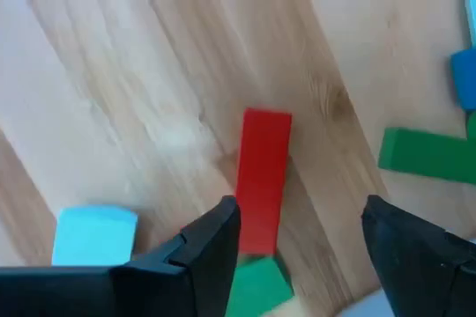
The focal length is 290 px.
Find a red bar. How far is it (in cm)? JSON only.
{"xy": [266, 128], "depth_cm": 13.6}
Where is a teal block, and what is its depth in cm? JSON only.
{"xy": [96, 228], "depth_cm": 13.9}
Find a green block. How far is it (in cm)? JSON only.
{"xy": [421, 153], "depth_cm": 15.3}
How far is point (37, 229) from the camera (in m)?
0.15
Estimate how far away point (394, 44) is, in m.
0.16
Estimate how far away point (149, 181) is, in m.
0.16
